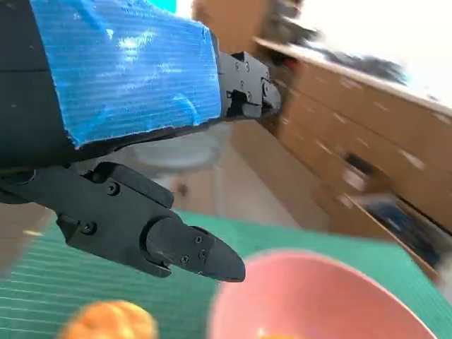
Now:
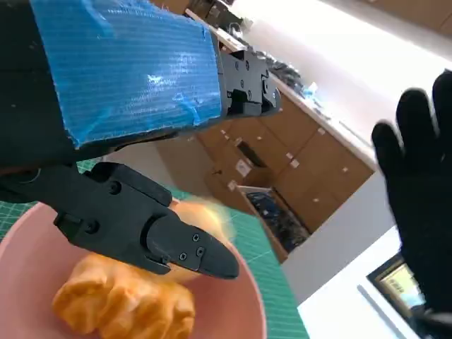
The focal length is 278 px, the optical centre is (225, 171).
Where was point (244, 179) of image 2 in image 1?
[358, 192]
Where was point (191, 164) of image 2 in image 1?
[296, 186]
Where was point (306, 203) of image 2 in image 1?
[441, 203]
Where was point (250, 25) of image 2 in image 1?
[324, 31]
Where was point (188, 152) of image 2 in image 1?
[290, 174]
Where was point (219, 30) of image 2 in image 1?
[293, 47]
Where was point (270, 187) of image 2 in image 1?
[392, 195]
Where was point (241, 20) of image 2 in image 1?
[314, 30]
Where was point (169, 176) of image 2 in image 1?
[277, 202]
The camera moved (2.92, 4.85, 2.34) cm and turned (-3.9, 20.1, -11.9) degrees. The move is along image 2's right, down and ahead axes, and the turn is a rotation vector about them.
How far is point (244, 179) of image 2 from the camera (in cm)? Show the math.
Same point in image 1: (358, 192)
Lens distortion: small
Without the rotation = (358, 192) rotated by (3.9, -20.1, 11.9) degrees = (247, 187)
Parallax in y = 187 - 179 = 8 px, too small to triangulate
Depth: about 185.1 cm
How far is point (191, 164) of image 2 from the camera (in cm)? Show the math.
Same point in image 1: (296, 186)
Lens distortion: small
Without the rotation = (296, 186) rotated by (3.9, -20.1, 11.9) degrees = (195, 171)
Parallax in y = 171 - 164 = 7 px, too small to triangulate
Depth: about 212.4 cm
